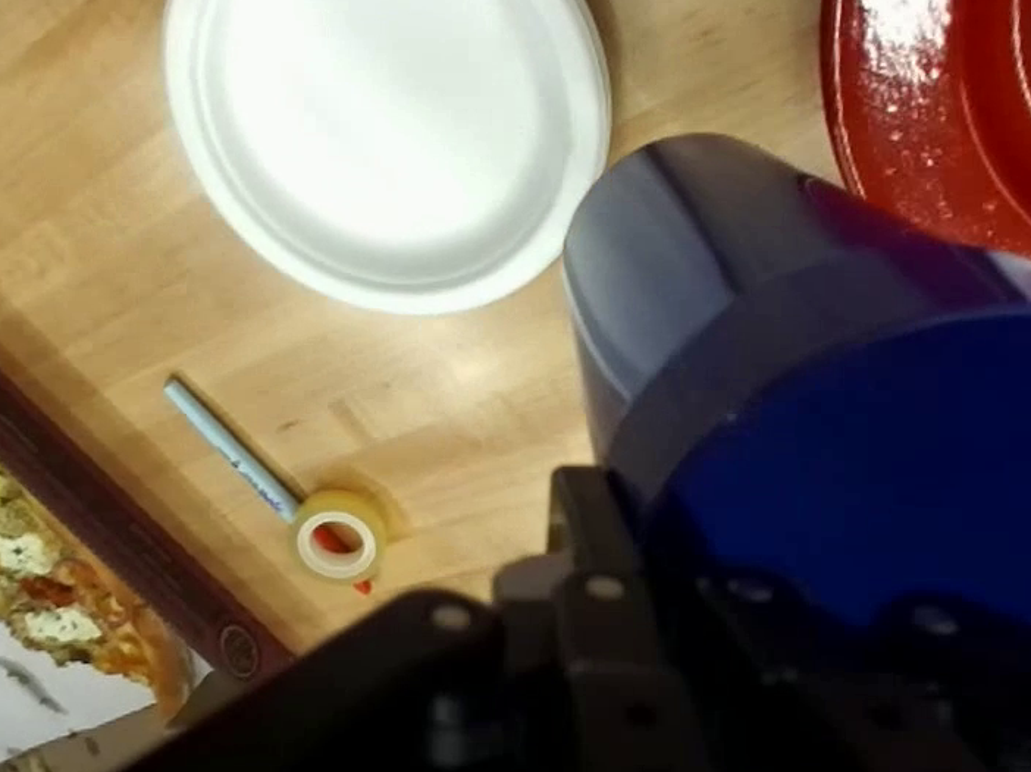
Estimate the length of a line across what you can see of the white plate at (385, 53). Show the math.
Real size: about 15.2 cm
Edges: (171, 105), (608, 105)
Size in the image = 608 - 171 = 437 px
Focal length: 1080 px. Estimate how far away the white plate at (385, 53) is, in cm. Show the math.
Depth = focal length * real size / size in the image = 1080 * 15.2 / 437 = 37.6 cm
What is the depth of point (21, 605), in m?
0.623
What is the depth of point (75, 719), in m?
0.719
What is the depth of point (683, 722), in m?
0.096
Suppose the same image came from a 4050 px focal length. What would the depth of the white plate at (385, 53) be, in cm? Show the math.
Depth = focal length * real size / size in the image = 4050 * 15.2 / 437 = 140.9 cm
